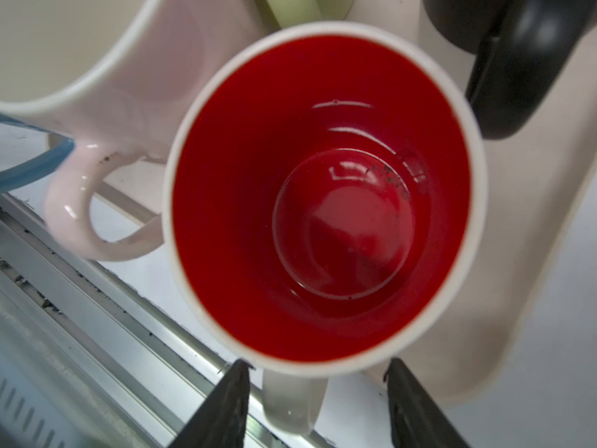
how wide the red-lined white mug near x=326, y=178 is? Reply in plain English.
8.3 cm

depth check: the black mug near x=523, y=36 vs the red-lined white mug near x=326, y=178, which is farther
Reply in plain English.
The red-lined white mug is further.

